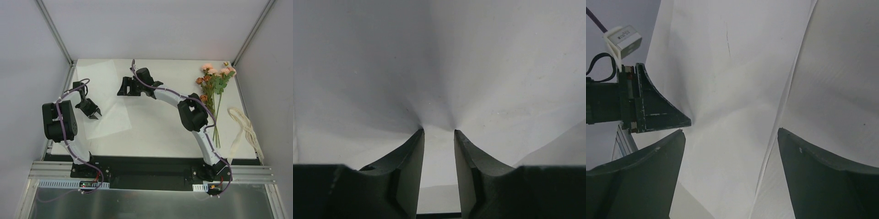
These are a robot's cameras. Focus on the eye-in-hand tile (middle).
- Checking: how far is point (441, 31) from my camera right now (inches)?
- 3in
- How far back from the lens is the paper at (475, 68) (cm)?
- 11cm
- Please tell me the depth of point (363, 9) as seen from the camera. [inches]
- 3in
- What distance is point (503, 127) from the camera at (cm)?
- 17cm
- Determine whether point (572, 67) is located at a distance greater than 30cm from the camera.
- no
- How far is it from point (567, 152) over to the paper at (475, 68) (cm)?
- 26cm
